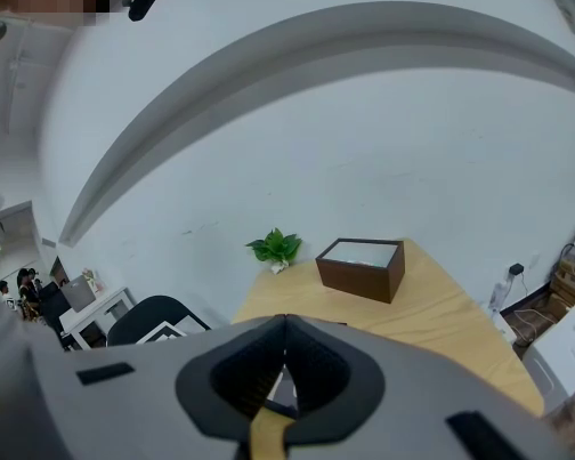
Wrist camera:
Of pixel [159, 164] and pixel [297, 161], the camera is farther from pixel [159, 164].
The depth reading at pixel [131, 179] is 75.5cm.
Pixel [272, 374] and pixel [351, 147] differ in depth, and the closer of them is pixel [272, 374].
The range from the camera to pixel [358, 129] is 49.4cm.
